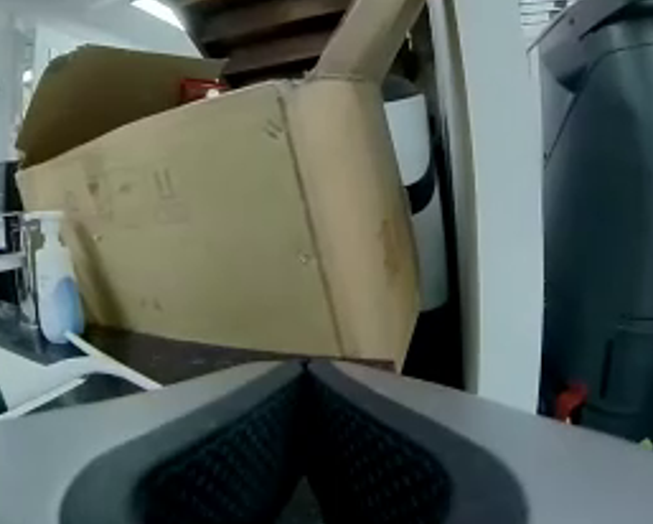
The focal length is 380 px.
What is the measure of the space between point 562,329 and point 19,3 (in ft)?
11.230

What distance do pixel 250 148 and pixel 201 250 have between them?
12.9cm

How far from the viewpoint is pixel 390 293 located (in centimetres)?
50.9

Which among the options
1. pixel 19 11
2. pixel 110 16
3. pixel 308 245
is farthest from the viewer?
pixel 110 16

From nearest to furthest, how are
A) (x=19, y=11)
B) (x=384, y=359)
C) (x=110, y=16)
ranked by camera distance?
(x=384, y=359)
(x=19, y=11)
(x=110, y=16)

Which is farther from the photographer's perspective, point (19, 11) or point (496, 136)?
point (19, 11)

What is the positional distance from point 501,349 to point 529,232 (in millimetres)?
178

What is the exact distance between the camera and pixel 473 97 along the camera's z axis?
48.9 cm

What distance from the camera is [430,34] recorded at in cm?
194.2

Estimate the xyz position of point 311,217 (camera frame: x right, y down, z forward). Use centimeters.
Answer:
(-1.4, -4.1, 35.5)

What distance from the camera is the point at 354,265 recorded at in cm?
39.4

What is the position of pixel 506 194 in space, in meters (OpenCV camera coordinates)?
(0.254, -0.087, 0.508)

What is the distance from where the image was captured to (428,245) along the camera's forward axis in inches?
51.15

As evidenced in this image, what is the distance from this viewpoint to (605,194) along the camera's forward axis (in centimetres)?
59.2

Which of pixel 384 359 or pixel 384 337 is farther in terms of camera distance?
pixel 384 337

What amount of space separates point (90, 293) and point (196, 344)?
19.5 centimetres

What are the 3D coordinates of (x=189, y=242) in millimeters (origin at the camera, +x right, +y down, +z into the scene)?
(-149, -18, 405)

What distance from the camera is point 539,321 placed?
536mm

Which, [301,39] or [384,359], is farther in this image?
[301,39]

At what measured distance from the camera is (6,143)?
201.3cm

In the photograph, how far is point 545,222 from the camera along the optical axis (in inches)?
30.44

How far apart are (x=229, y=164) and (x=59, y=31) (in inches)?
119.60

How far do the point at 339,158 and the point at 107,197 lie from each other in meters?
0.282
